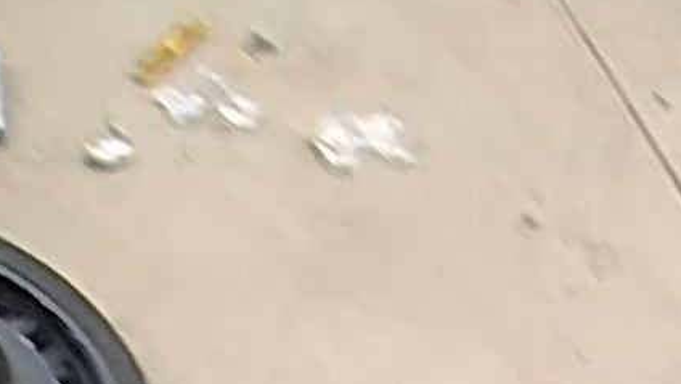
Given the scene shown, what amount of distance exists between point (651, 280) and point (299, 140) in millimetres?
408

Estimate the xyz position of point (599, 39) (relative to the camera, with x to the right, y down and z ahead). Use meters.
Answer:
(0.318, -0.187, 1.517)

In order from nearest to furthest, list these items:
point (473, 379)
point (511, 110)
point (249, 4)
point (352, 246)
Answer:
1. point (473, 379)
2. point (352, 246)
3. point (511, 110)
4. point (249, 4)

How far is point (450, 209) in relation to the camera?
123.7cm

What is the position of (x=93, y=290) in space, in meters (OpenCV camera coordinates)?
(-0.228, 0.090, 1.128)

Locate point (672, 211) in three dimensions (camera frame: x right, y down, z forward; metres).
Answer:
(0.333, 0.019, 1.233)

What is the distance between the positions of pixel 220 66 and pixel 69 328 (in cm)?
57.3

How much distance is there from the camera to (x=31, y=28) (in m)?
1.532

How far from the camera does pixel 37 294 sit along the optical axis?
951mm

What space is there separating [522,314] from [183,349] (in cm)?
30.1

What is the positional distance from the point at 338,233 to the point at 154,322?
208 millimetres

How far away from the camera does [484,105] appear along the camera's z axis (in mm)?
1424

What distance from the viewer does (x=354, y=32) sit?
1.614 meters

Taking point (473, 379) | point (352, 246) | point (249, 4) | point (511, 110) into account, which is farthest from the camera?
point (249, 4)

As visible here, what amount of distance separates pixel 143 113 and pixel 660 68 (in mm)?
599

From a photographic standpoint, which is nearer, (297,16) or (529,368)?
(529,368)

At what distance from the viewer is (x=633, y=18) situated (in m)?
1.549

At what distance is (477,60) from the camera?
1522 mm

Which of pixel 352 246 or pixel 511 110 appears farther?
pixel 511 110

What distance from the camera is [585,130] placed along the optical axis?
1319 millimetres

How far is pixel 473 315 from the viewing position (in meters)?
1.072

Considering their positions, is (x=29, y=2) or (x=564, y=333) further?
(x=29, y=2)

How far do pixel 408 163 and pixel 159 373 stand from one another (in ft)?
1.291
